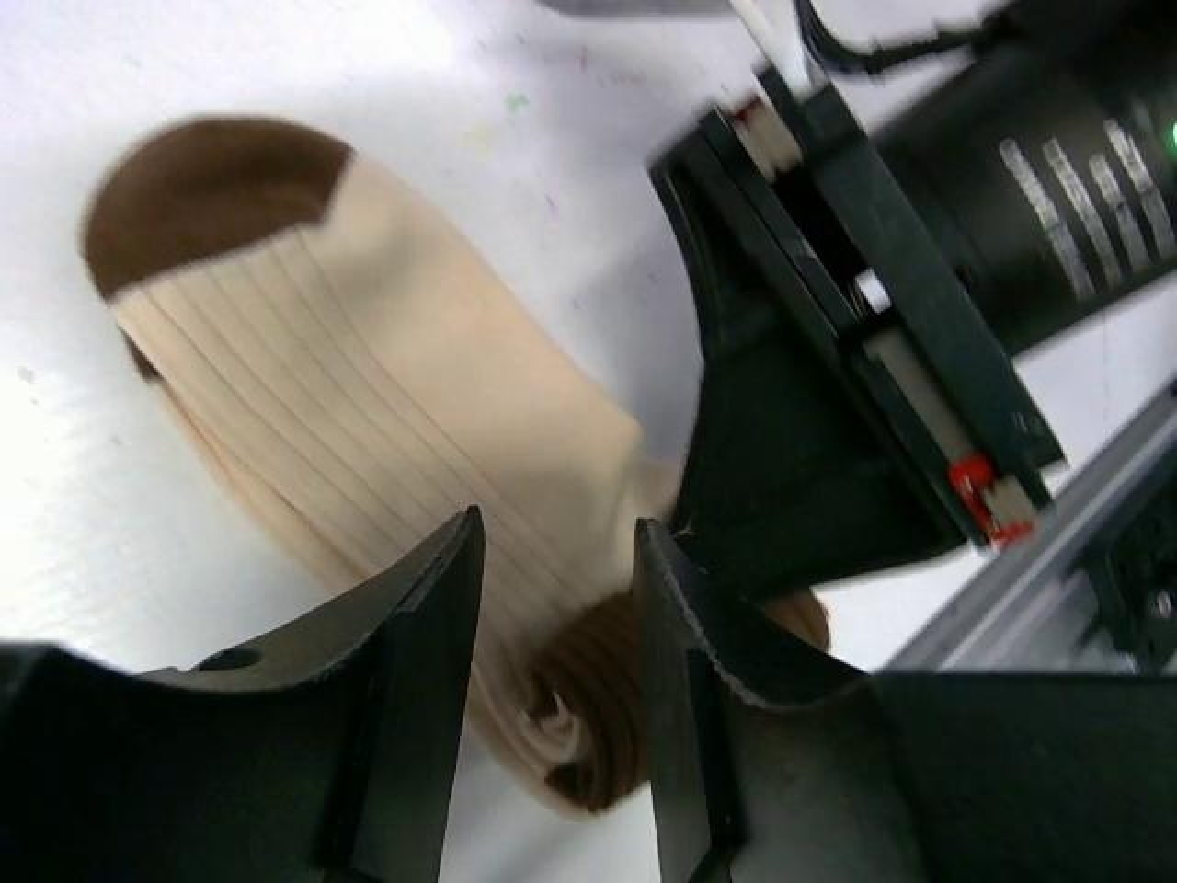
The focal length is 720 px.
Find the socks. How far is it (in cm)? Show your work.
Pixel: (423, 396)
Endpoints: (288, 556), (537, 325)
Apparent span = √((537 - 288)² + (556 - 325)²) = 340 px
True span ≈ 8.6 cm
Depth = focal length × true span / apparent span = 720 × 8.6 / 340 = 18.2 cm
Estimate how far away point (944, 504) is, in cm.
14.0
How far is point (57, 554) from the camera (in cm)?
14.2
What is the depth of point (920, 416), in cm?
13.4
